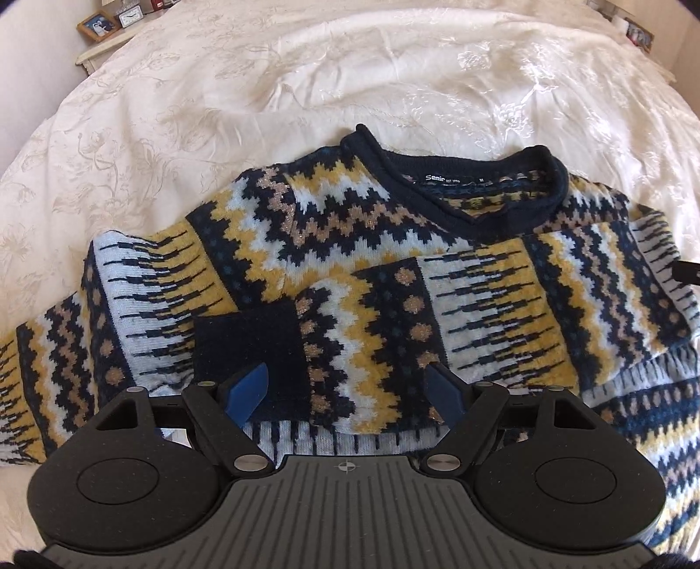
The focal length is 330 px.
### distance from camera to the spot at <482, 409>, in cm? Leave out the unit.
8.2

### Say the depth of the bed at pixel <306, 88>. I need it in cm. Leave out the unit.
28.7

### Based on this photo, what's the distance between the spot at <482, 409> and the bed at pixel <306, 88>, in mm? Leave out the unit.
328

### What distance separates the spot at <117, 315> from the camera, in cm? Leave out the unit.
15.7

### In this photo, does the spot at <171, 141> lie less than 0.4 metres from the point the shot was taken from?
Yes

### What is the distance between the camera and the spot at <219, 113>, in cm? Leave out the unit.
27.0

